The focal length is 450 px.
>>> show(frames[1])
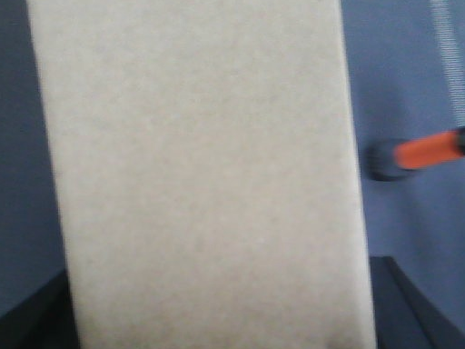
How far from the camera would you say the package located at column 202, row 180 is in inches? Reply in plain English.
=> The depth is 2.8 inches.
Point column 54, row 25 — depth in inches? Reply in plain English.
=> It's roughly 2.8 inches from the lens.
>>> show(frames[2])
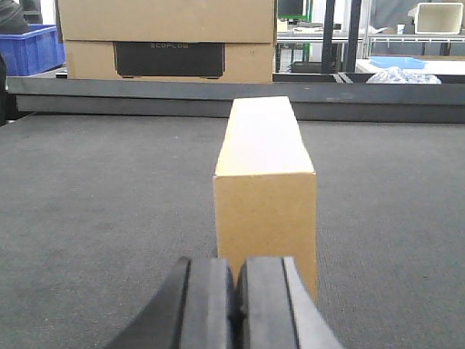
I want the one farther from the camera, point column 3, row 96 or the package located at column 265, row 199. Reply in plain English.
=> Point column 3, row 96 lies farther out.
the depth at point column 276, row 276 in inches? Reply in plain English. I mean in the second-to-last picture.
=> Estimated at 2.8 inches.
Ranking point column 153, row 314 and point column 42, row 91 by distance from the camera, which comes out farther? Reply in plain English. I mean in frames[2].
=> Point column 42, row 91 lies farther out.
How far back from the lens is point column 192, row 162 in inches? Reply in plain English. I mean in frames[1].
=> Its depth is about 2.8 inches.
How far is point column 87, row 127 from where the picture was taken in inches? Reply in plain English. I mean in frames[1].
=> Close to 2.8 inches.
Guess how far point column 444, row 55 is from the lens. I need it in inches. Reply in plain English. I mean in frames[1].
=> Roughly 19.1 inches from the viewpoint.
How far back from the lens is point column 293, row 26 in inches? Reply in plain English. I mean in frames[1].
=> 2.9 inches, roughly.
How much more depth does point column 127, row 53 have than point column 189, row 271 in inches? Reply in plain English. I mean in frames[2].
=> Roughly 35.3 inches farther from the camera.
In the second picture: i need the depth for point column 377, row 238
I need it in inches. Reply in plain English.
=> Close to 19.0 inches.
